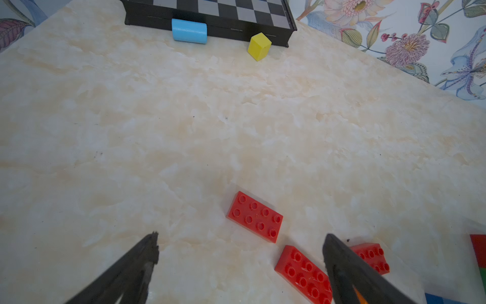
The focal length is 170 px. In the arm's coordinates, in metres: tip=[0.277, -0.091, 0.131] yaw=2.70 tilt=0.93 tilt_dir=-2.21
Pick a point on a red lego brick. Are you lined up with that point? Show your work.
Red lego brick: at (307, 279)
Going straight down, the gripper lands at: (215, 239)
Gap right in the image ≈ 0.104 m
Gap up in the image ≈ -0.038 m
Image right, in the arm's axes = (cos(yaw), sin(yaw)) = (cos(2.70), sin(2.70)) = (-0.904, 0.427)
Image up, in the arm's axes = (-sin(yaw), cos(yaw)) = (-0.427, -0.904)
Move = gap right * image right + gap up * image up = 0.104 * (-0.904, 0.427) + (-0.038) * (-0.427, -0.904) = (-0.078, 0.079) m
Target = tip + move = (0.277, -0.091) + (-0.078, 0.079) = (0.199, -0.012) m
Length of the move = sqrt((-0.078)^2 + 0.079^2) = 0.111 m
Lined up (within 0.02 m)? 0.111 >= 0.02, so no
